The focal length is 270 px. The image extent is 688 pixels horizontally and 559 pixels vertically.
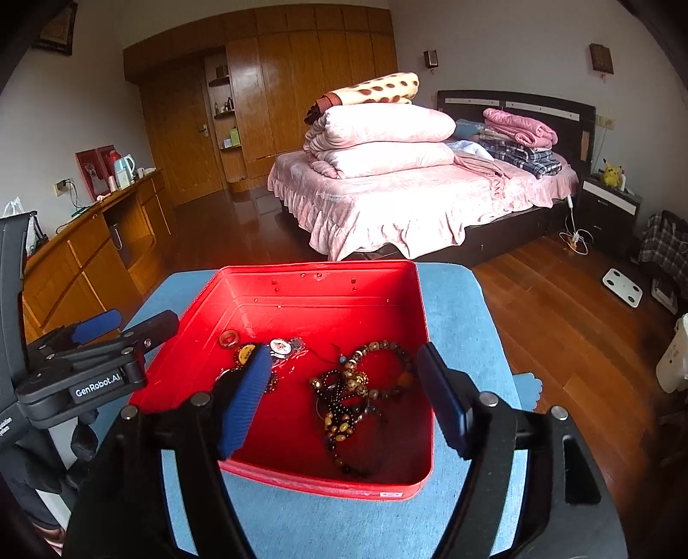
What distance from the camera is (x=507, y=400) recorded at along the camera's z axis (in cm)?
20.0

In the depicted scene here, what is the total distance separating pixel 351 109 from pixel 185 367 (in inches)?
40.45

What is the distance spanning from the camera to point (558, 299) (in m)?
0.96

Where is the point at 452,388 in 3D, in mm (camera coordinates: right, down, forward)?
(36, 36, 78)

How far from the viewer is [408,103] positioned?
101.0 cm

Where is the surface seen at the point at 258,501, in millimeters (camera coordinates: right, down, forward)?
(-70, 178, 151)

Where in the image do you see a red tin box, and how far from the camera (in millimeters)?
[309,274], 315 millimeters

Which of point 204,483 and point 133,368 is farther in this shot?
point 133,368

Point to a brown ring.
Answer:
(228,339)

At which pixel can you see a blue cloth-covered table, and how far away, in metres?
[456, 309], 0.311 metres

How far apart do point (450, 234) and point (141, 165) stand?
3.62 meters

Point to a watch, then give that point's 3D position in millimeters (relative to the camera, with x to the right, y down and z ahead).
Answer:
[284,345], at (-66, 68, 274)

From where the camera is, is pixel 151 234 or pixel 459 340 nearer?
pixel 459 340

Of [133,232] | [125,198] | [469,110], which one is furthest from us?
[469,110]

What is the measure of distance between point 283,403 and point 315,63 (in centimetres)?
366.3

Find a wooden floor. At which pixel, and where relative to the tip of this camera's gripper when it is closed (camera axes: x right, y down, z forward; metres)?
(559, 309), offset (0.968, 0.088, 0.774)

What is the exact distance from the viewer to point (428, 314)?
0.31 meters

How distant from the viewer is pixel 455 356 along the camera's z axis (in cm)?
25.4

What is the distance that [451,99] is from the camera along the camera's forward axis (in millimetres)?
2265

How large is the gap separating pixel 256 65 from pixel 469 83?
2.45 metres

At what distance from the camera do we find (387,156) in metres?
1.01

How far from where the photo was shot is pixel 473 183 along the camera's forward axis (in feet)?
3.26
